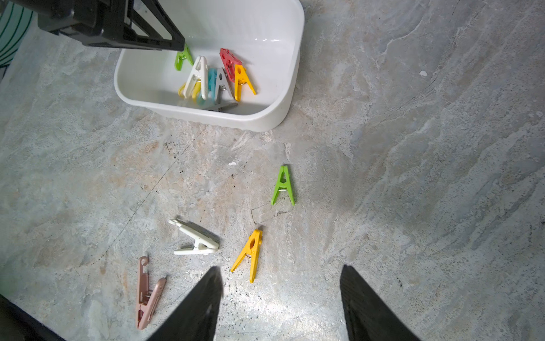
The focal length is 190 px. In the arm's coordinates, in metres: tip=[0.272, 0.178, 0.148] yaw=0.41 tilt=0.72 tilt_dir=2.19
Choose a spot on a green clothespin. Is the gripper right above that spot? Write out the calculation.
Green clothespin: pixel (284, 185)
Going straight down, the gripper lands at: (299, 243)
Error right in the image ≈ -0.017 m
Error up in the image ≈ 0.064 m
Image right, in the arm's axes = (cos(yaw), sin(yaw)) = (cos(0.41), sin(0.41)) = (0.917, 0.399)
Image up, in the arm's axes = (-sin(yaw), cos(yaw)) = (-0.399, 0.917)
Move = error right * image right + error up * image up = -0.017 * (0.917, 0.399) + 0.064 * (-0.399, 0.917) = (-0.041, 0.052) m
Goal = tip + move = (0.272, 0.178) + (-0.041, 0.052) = (0.231, 0.230) m
Distance to move = sqrt((-0.041)^2 + 0.052^2) = 0.066 m
Lined up (within 0.02 m)? 0.066 >= 0.02, so no
